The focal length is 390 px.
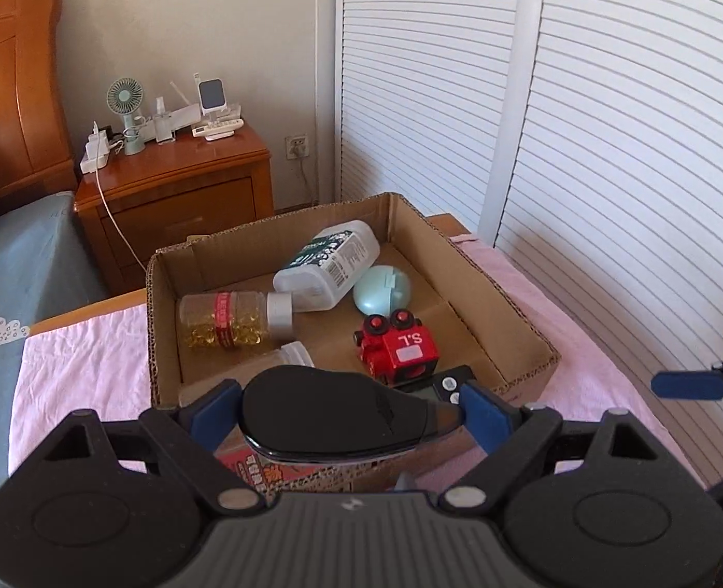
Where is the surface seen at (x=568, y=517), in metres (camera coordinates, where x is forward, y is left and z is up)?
(0.050, -0.035, -0.037)

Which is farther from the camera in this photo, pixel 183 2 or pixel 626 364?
pixel 183 2

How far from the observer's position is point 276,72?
105.7cm

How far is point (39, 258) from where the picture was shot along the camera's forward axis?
21.46 inches

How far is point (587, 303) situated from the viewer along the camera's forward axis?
0.531 metres

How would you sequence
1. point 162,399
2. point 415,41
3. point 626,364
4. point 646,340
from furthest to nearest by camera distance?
1. point 415,41
2. point 626,364
3. point 646,340
4. point 162,399

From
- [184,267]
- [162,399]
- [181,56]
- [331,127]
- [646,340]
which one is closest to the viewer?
[162,399]

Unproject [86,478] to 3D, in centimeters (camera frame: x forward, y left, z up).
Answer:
(5.4, 5.3, -3.6)

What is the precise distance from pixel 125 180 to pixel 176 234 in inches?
7.18

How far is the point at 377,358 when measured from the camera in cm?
27.5

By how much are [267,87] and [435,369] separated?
3.662 ft

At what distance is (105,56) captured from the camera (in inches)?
29.54

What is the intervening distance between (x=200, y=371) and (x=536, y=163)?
54.8cm

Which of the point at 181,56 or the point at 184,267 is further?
the point at 181,56

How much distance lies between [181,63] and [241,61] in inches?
7.38

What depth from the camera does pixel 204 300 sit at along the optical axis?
0.928 feet

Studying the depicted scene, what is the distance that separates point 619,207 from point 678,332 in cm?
18.8

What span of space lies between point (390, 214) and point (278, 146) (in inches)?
38.20

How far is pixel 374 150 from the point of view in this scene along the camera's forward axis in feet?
3.499

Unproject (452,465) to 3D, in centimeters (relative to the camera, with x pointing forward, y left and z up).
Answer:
(24.9, -6.5, -12.1)

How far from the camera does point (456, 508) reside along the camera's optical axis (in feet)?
0.188

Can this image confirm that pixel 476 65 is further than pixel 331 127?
No

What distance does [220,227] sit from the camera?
0.889 meters
